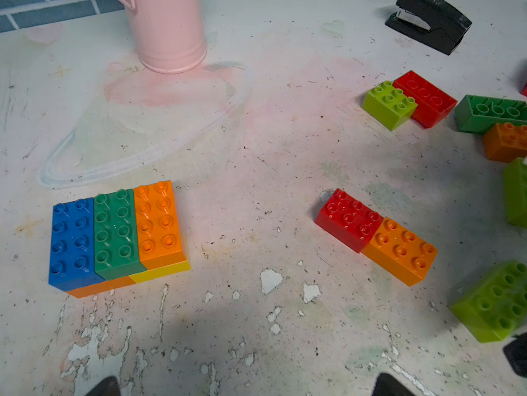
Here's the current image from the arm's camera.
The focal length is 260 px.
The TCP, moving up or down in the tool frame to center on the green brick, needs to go 6.7 cm up.
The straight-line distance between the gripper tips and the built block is 15.1 cm.
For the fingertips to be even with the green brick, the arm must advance 24.2 cm.
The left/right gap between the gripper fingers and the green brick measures 26.6 cm right.
